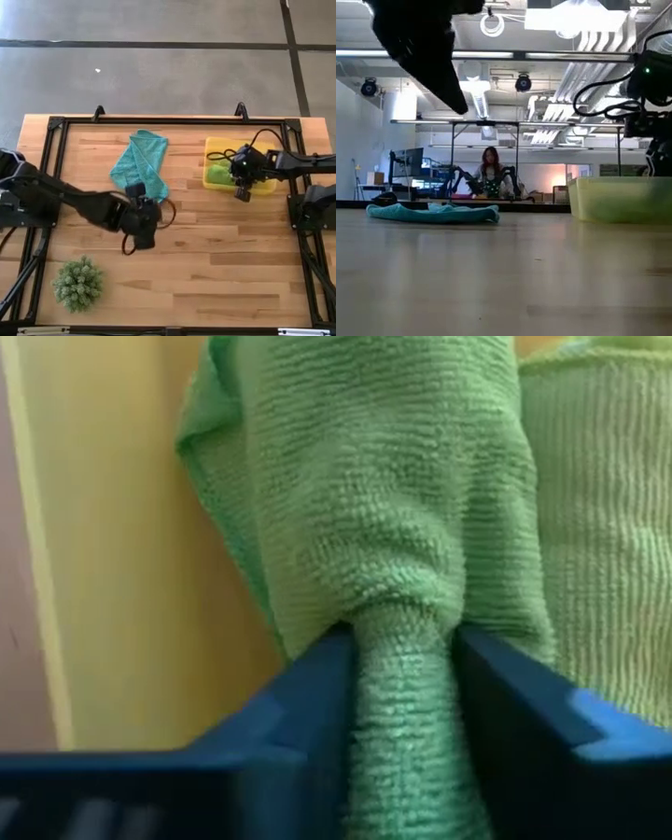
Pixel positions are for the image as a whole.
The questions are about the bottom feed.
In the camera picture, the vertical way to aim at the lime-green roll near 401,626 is up.
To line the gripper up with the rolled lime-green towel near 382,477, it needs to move 0.2 inches left.
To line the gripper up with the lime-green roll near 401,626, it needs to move 0.1 inches left.
